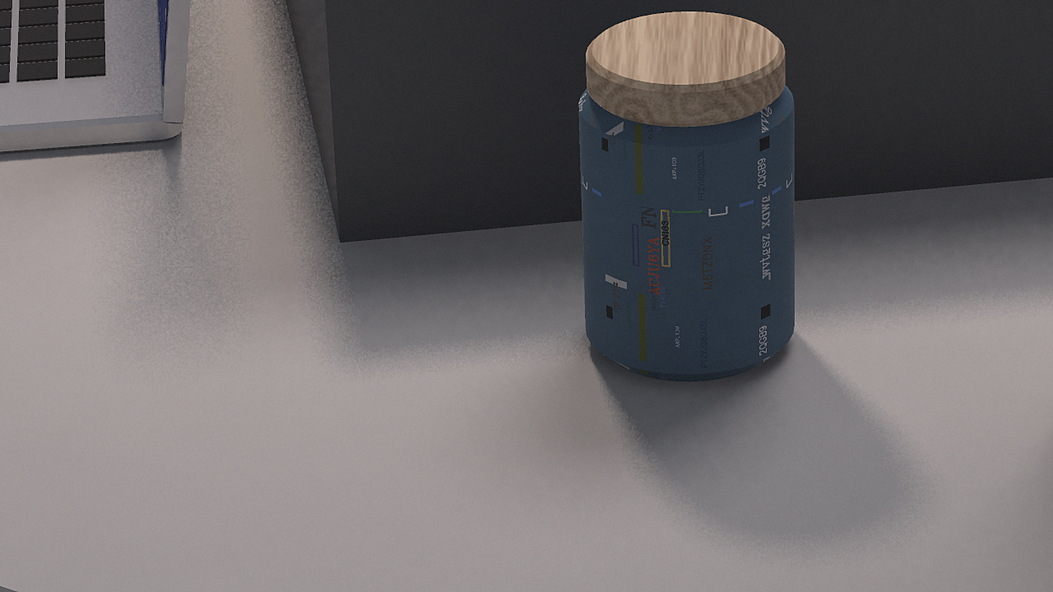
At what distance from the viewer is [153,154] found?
1.47 metres

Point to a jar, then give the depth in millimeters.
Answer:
(688,196), 1246 millimeters

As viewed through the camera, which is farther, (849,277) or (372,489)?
(849,277)

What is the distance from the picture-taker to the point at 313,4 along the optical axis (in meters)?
1.41

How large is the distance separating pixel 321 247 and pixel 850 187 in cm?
19.7

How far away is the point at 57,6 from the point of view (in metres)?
1.57

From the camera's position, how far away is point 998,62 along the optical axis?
1395mm

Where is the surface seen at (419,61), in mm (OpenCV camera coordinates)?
(-38, -84, 1362)

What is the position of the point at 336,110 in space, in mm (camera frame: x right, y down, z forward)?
(-68, -67, 1366)

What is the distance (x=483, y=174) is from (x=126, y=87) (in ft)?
0.60

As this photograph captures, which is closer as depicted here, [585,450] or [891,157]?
[585,450]

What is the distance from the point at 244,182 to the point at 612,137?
235 millimetres

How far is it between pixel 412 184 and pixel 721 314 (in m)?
0.16

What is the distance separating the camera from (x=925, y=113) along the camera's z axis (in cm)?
140.0

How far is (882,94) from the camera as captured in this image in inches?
54.88

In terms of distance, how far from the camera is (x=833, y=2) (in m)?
1.38

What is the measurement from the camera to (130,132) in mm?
1470
